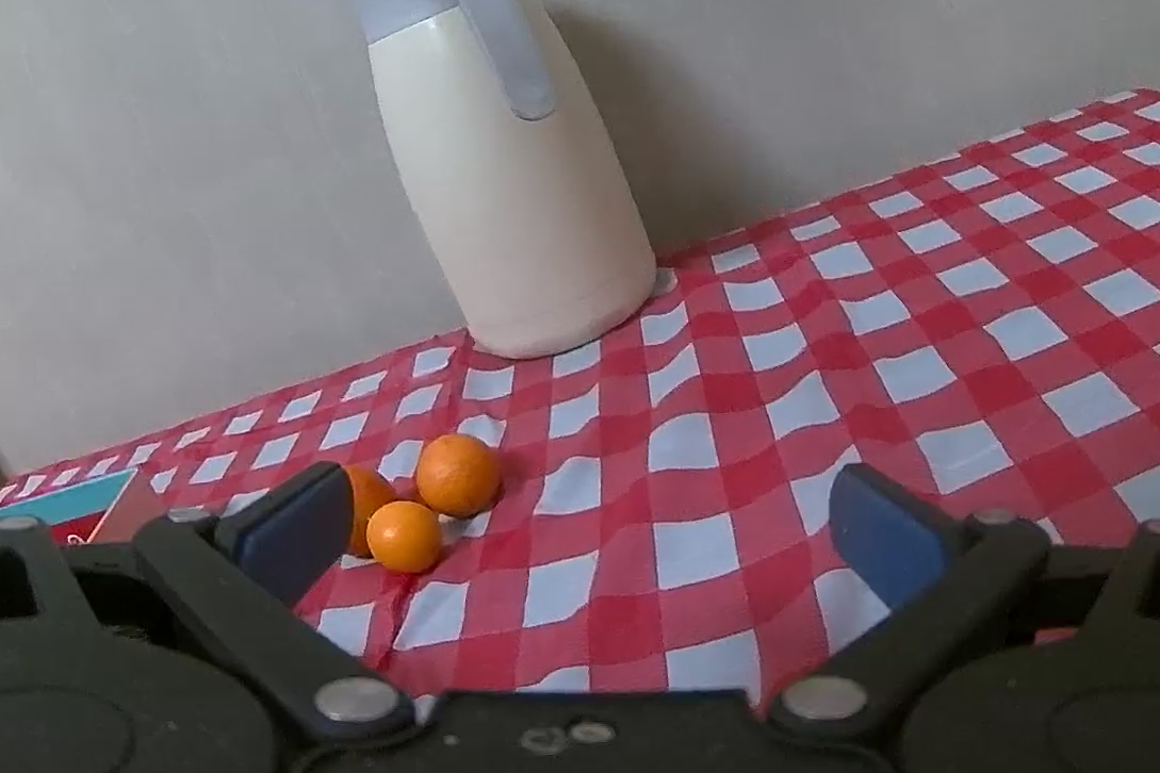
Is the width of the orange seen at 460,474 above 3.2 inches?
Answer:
no
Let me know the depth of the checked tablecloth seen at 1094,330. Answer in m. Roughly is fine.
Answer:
0.30
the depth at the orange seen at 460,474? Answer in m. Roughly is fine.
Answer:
0.34
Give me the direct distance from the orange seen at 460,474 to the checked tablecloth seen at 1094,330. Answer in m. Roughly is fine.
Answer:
0.29
